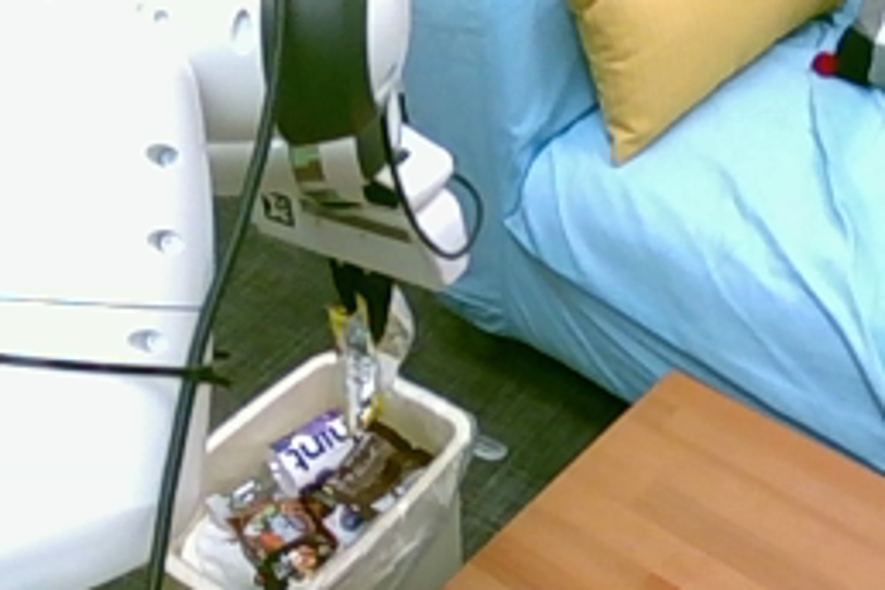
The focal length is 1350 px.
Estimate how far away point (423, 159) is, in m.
1.061
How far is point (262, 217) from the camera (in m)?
1.154
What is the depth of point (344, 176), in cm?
94.5
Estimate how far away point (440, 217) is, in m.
1.065
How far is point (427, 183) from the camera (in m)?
1.046
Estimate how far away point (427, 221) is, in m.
1.055
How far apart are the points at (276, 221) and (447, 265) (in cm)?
17.0
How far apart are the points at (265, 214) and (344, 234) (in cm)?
8.3
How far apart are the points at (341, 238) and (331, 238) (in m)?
0.012
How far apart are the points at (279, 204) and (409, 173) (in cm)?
14.6
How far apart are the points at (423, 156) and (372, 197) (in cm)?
5.5
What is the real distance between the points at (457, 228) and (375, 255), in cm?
7.7
